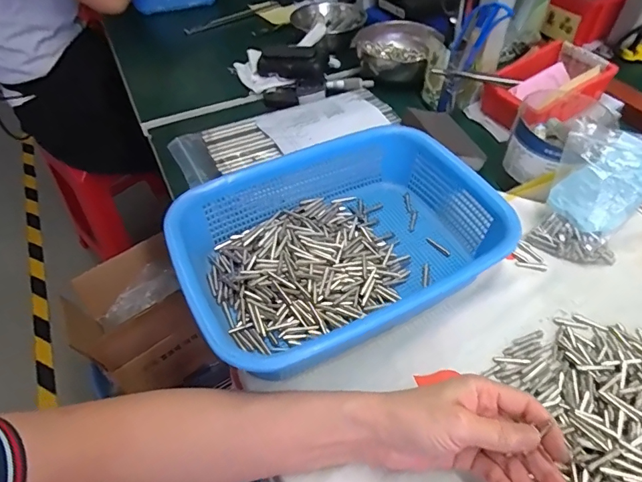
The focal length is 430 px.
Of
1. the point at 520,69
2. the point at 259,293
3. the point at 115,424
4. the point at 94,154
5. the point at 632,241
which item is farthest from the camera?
the point at 94,154

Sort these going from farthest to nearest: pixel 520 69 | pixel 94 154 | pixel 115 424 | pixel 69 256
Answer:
pixel 69 256 → pixel 94 154 → pixel 520 69 → pixel 115 424

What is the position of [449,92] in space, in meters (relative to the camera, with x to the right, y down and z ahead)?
(0.175, -0.202, 0.583)

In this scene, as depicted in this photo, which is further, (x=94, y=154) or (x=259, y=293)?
(x=94, y=154)

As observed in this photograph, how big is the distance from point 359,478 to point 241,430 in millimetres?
93

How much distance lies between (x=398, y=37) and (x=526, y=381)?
21.35 inches

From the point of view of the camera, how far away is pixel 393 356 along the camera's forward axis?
1.210 ft

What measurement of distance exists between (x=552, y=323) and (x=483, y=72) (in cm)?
35.5

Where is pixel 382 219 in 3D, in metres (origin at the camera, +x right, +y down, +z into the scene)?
(0.068, -0.023, 0.474)

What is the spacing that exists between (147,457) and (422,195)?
0.361 m

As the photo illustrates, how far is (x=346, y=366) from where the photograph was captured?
1.197ft

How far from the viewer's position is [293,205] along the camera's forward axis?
468 mm

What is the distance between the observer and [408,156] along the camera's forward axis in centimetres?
47.7

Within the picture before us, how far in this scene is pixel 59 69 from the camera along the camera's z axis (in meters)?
0.870

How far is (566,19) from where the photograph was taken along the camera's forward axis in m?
0.698

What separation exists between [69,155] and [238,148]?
696 millimetres

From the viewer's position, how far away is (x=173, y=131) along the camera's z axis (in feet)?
1.985

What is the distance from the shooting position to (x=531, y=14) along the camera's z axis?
0.630 meters

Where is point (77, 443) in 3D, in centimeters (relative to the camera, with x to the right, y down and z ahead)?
(-15.4, 12.8, 27.6)

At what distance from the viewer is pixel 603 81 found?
545 millimetres

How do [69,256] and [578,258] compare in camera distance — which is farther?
[69,256]

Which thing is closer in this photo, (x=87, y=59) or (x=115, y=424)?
(x=115, y=424)

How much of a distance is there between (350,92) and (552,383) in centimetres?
45.7
